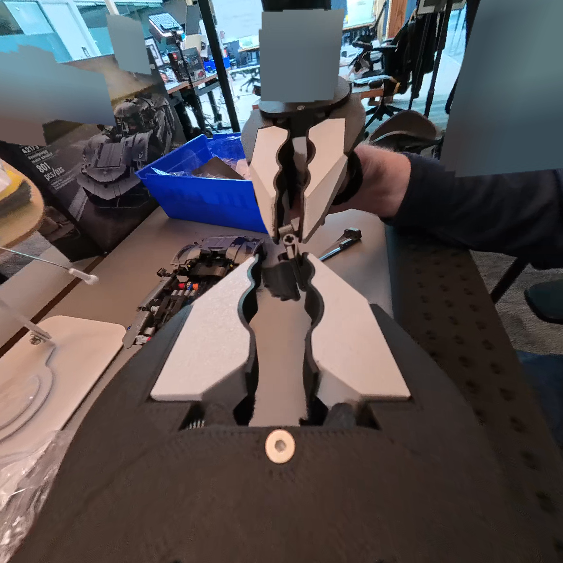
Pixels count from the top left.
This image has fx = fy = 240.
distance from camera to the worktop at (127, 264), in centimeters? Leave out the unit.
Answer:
42.8
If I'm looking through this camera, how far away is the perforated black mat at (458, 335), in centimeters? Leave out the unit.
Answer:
22.4
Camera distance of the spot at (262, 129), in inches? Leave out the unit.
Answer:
7.2
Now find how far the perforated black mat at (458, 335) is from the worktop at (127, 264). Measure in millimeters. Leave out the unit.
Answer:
495
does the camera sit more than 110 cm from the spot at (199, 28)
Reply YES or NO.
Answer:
YES
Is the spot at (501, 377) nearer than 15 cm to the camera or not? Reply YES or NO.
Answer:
NO
